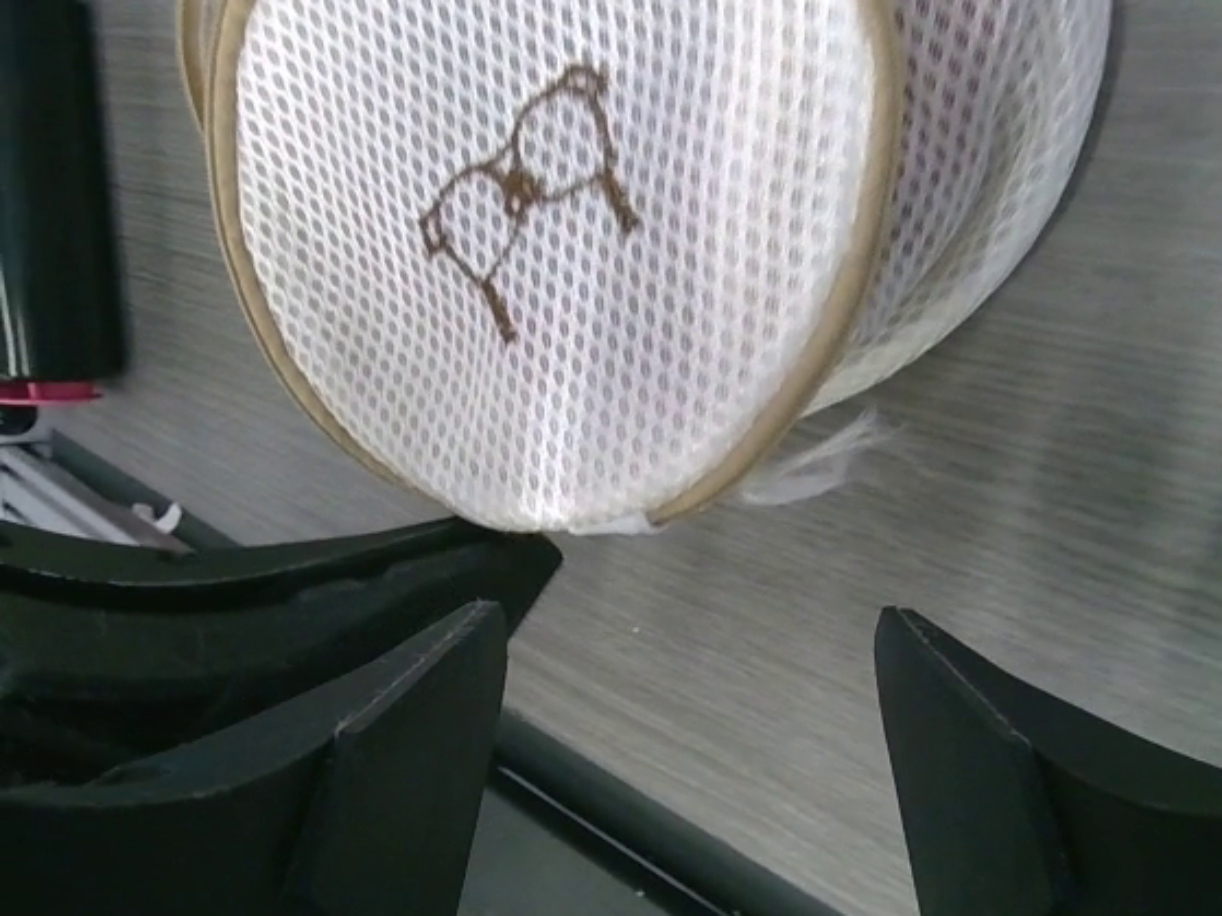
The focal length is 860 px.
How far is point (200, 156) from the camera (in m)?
0.390
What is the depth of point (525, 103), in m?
0.163
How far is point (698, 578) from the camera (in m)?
0.268
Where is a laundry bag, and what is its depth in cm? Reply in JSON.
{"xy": [556, 250], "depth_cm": 16.8}
